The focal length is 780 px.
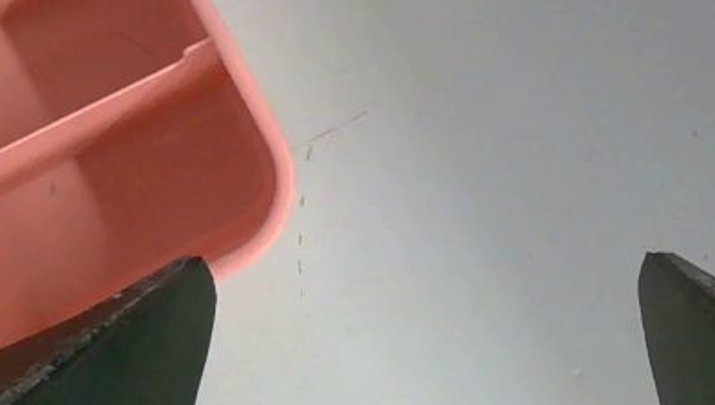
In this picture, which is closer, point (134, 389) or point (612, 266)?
point (134, 389)

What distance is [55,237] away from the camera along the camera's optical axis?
31.2 centimetres

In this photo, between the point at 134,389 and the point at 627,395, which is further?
the point at 627,395

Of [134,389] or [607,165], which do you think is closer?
[134,389]

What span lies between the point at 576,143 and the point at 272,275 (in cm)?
13.7

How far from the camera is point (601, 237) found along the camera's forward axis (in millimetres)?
321

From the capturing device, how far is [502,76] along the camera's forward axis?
0.32 metres

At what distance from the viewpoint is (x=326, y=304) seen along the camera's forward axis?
32.0cm

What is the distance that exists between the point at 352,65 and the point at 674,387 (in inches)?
8.56

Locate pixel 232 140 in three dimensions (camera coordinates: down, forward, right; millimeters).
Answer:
(-25, 313, -48)

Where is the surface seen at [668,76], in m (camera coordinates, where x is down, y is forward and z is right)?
(-0.054, 0.320, 0.133)

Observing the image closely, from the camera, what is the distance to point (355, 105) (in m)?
0.32

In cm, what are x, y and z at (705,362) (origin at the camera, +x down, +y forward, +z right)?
(2.4, 11.1, 5.1)

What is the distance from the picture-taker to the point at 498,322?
32.2 centimetres

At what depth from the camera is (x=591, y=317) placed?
322 millimetres

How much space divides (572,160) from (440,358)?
0.326ft

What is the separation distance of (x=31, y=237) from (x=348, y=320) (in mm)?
126

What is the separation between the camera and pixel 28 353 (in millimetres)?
101

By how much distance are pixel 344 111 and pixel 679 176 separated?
5.70 inches

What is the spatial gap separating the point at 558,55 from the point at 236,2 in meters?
0.13

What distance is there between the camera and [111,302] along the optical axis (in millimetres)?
121
